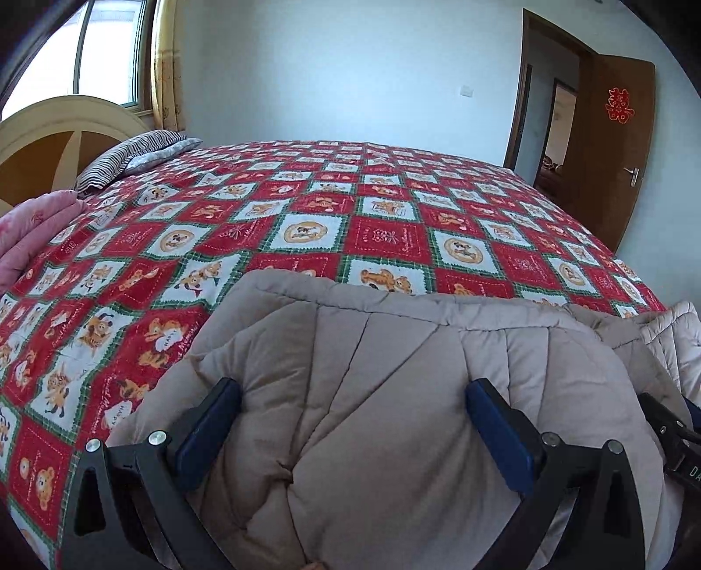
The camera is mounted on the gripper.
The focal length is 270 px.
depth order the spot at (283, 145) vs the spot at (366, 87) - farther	The spot at (366, 87)
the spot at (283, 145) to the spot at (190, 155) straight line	444 millimeters
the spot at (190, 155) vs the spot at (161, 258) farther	The spot at (190, 155)
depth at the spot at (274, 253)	280 millimeters
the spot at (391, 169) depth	603 millimeters
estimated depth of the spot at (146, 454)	49 millimeters
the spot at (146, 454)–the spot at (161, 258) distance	309 millimeters
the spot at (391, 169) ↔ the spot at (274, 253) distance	460 millimeters
